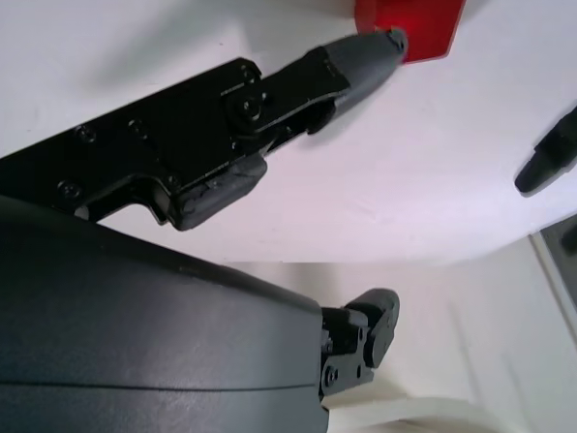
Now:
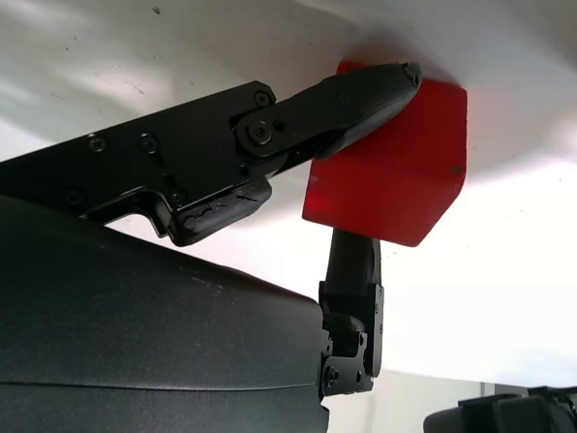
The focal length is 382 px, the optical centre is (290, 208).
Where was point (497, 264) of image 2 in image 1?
[513, 69]
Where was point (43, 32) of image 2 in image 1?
[147, 25]
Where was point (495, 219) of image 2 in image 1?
[499, 23]
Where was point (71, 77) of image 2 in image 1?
[166, 57]
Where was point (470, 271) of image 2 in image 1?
[495, 89]
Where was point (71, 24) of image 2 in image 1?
[169, 7]
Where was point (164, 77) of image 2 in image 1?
[239, 20]
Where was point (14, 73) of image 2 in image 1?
[121, 77]
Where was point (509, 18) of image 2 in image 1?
out of view
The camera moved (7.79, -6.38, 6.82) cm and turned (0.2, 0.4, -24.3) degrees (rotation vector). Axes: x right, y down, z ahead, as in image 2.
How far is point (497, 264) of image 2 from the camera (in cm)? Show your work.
In image 1: (513, 69)
Lens distortion: small
With the camera's turn undone = (513, 69) rotated by (-0.2, -0.4, 24.3) degrees = (546, 174)
Parallax in y = 174 - 264 = -90 px
Pixels from centre = 174 - 208 = -34 px
Depth = (focal length * move down - pixels from centre * move ahead) / parallax = (382 * (-6.38) - (-34) * 6.82) / (-90) = (-2437.16 - (-231.88)) / (-90) = -2205.28 / (-90) = 24.5 cm
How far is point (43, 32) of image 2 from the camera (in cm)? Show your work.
In image 1: (147, 25)
Lens distortion: small
With the camera's turn undone = (147, 25) rotated by (-0.2, -0.4, 24.3) degrees = (232, -17)
Parallax in x = 232 - 43 = 189 px
Pixels from centre = 232 - 290 = -58 px
Depth = (focal length * move right - pixels from centre * move ahead) / parallax = (382 * 7.79 - (-58) * 6.82) / 189 = (2975.78 - (-395.56)) / 189 = 3371.34 / 189 = 17.8 cm
